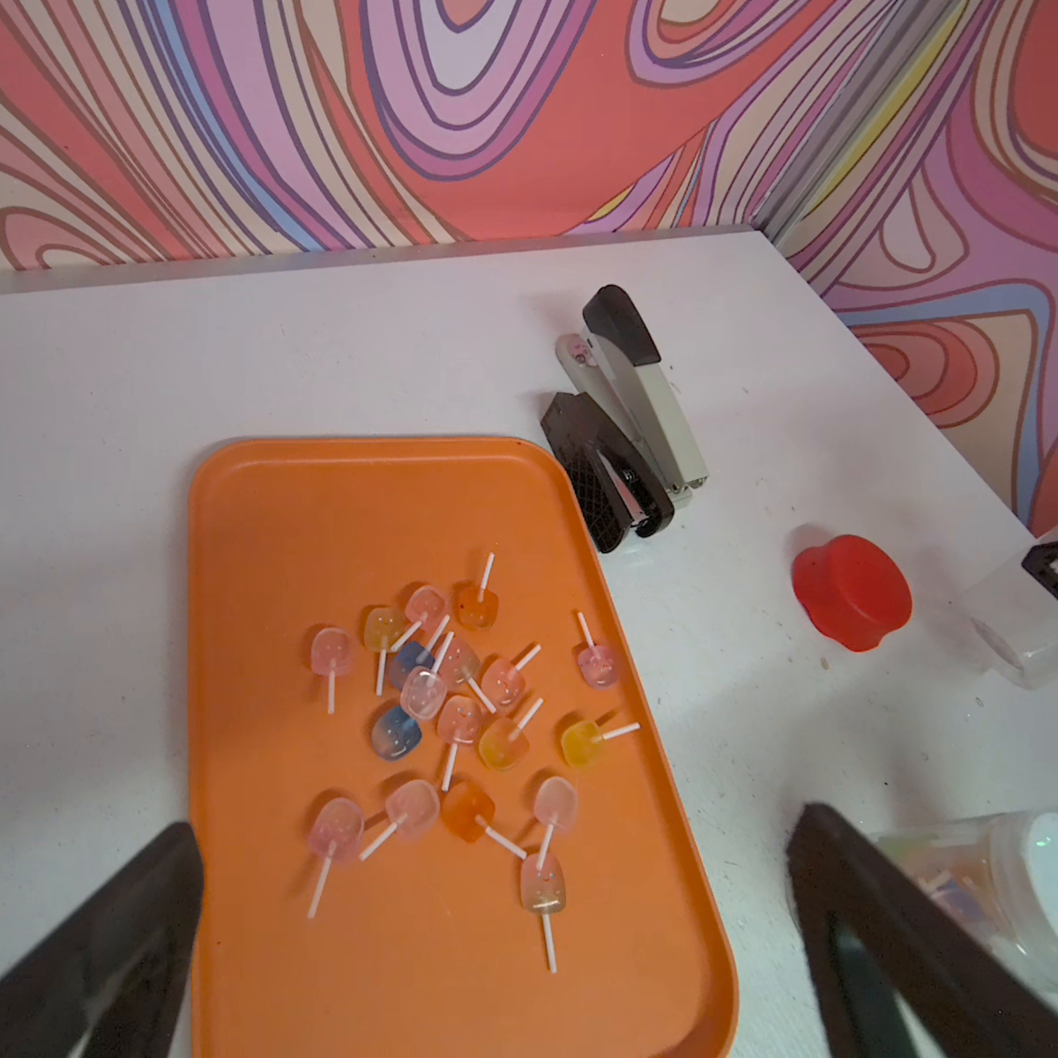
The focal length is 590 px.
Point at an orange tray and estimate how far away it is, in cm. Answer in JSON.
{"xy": [320, 523], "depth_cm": 32.9}
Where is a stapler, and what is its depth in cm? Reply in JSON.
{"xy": [620, 435], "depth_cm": 39.9}
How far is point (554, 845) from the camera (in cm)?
28.2
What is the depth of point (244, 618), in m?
0.292
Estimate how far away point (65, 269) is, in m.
0.387
